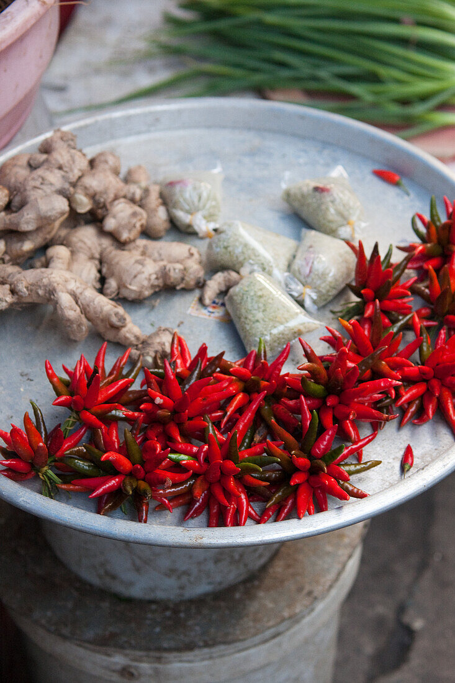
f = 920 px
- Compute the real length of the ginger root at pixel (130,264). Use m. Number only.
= 0.132
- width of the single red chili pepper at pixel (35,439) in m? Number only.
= 0.010
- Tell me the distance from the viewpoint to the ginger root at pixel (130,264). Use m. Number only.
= 0.764
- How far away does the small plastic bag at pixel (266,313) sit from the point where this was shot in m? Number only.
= 0.732
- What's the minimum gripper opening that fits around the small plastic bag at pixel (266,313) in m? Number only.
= 0.054
